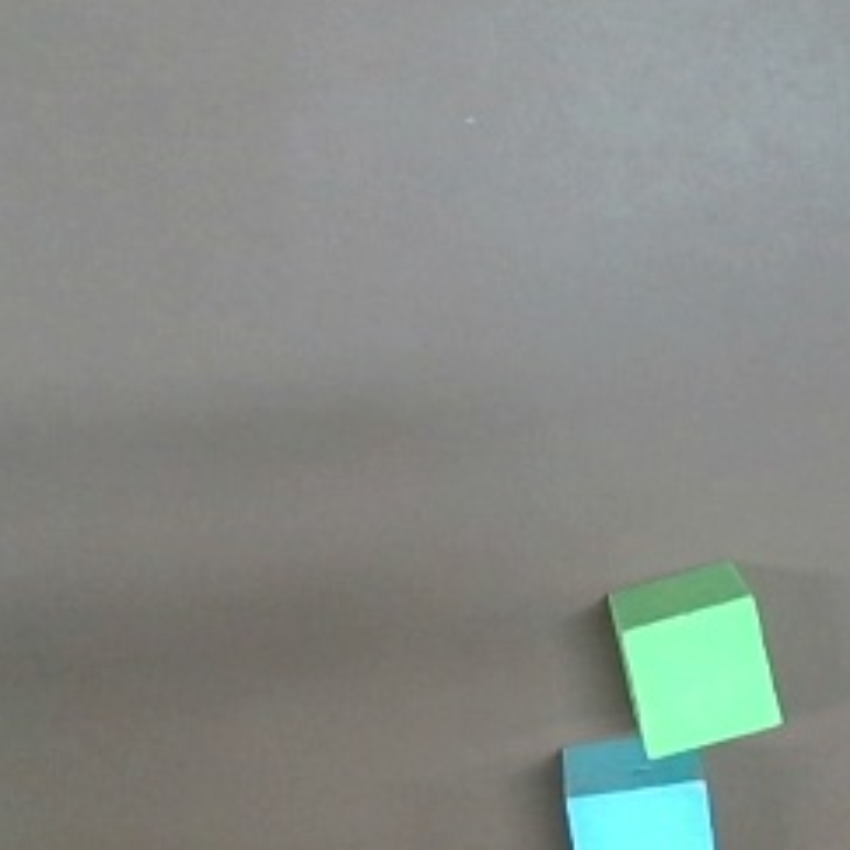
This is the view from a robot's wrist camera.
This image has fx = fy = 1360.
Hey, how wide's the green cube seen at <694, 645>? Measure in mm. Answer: 61 mm.
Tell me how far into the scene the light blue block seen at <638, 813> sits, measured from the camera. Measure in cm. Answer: 58.6 cm.
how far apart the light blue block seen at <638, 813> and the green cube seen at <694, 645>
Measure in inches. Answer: 3.2 in.
